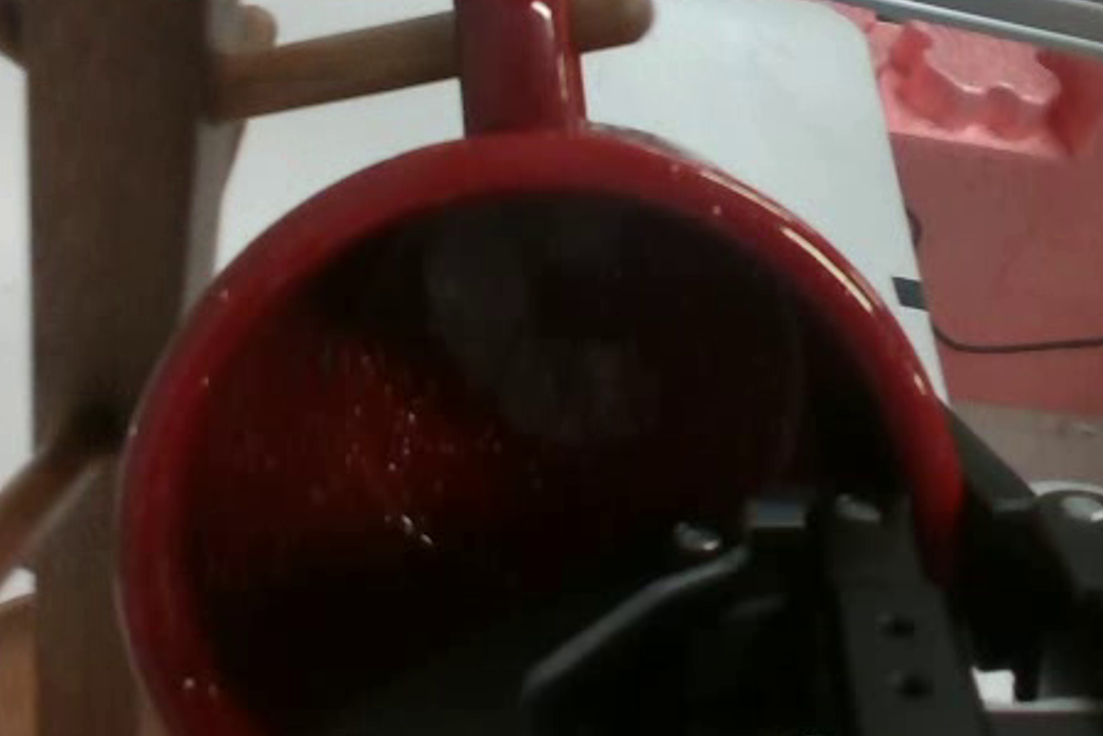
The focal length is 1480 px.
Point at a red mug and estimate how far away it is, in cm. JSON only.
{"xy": [538, 344], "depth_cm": 19.8}
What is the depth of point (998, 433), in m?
1.39
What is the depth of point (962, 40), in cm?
118.5
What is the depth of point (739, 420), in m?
0.20
